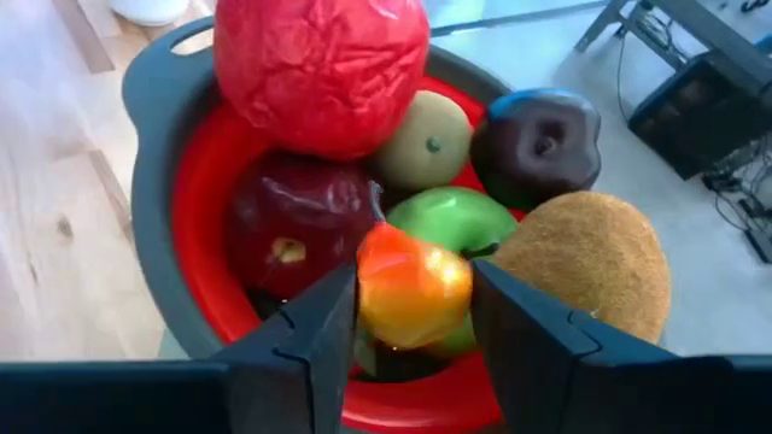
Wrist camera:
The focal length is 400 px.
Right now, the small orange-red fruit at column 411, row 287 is 1.4 cm from the gripper tips.
